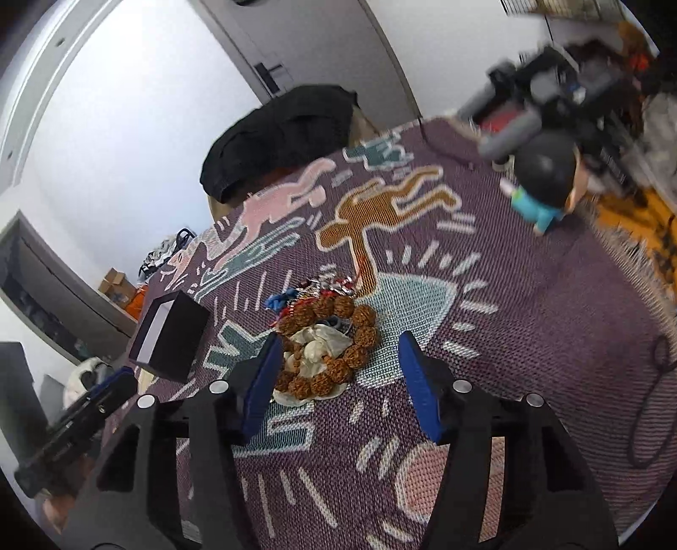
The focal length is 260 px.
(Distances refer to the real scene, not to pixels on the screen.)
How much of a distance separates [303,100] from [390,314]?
621mm

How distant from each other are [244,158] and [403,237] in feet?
1.77

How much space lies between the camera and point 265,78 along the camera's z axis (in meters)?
1.21

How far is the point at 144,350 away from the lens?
308 millimetres

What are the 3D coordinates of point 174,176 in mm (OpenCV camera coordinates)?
(-1178, -678, 1499)

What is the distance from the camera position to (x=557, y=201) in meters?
0.14

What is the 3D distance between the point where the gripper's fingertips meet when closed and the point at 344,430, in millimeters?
88

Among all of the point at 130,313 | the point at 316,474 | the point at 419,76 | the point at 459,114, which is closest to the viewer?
the point at 316,474

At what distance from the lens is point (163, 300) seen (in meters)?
0.35

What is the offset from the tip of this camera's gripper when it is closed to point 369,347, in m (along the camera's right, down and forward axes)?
(0.022, 0.021, 0.063)

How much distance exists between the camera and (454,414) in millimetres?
66

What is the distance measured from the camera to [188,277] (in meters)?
0.47

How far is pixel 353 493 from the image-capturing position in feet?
0.42

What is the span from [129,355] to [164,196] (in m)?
1.77

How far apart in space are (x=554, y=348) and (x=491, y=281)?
0.251 ft

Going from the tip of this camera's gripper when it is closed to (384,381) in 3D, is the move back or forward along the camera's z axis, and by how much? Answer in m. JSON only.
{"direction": "forward", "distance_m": 0.048}

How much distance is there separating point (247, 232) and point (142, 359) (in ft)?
0.95

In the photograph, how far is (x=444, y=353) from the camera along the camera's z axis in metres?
0.17

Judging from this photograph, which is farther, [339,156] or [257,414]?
[339,156]

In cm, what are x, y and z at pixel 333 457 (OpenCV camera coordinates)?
(-0.4, 13.3, 15.2)

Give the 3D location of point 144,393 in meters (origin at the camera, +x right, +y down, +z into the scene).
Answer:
(-0.326, 0.204, 0.308)

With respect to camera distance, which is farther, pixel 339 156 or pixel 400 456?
pixel 339 156

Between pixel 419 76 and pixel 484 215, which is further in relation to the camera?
pixel 419 76

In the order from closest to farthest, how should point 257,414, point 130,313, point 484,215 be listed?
point 257,414
point 484,215
point 130,313

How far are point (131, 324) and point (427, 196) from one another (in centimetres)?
313.8

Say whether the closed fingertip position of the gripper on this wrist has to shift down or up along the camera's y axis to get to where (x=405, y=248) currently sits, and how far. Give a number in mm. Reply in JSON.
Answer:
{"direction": "up", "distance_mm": 59}

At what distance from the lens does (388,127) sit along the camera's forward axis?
5.105 feet
